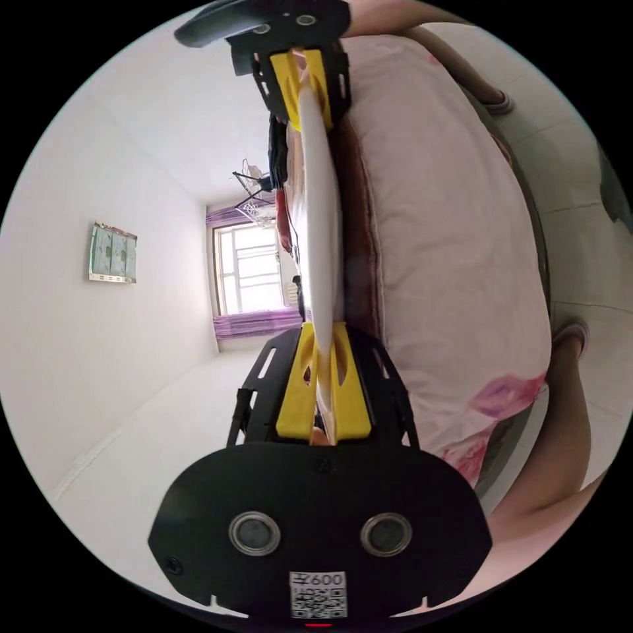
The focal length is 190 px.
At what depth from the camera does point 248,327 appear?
4539mm

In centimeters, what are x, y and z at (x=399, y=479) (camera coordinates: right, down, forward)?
(2.4, 4.7, 4.0)

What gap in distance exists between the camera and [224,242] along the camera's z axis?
171.34 inches

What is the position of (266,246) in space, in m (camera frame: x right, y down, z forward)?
(-1.404, -1.994, 4.571)

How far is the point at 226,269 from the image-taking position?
14.685 ft

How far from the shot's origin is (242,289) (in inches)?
183.27

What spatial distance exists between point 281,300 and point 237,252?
1786mm

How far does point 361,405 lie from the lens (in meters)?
0.072

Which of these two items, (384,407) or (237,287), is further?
(237,287)

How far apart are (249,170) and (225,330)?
3.670m

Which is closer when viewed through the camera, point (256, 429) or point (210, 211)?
point (256, 429)

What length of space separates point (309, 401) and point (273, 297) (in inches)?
194.71

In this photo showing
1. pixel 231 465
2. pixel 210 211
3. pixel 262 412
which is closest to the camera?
pixel 231 465

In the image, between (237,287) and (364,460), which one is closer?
(364,460)

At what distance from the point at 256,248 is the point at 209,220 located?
1.523 m

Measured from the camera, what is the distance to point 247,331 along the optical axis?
14.938 ft

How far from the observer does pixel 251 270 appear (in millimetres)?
4626

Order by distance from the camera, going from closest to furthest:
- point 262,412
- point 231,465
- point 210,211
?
point 231,465 → point 262,412 → point 210,211

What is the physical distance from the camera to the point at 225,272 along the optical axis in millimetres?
4489

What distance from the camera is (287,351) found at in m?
0.098

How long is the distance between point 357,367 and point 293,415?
3.8cm

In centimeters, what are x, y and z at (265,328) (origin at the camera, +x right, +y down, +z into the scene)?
(-136.8, 15.2, 460.5)

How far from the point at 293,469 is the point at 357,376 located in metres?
0.051
